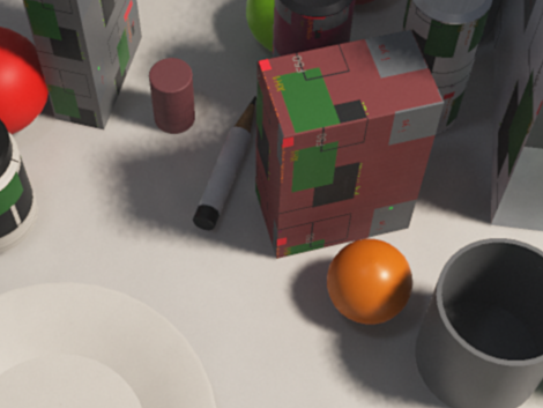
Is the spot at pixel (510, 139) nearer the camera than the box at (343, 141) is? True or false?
False
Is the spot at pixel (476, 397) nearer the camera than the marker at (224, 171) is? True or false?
True
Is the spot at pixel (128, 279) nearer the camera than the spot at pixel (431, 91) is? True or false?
False
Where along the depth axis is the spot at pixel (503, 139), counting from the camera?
I'd estimate 71.2 cm.
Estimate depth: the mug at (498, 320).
Roughly 68.0 cm from the viewpoint.
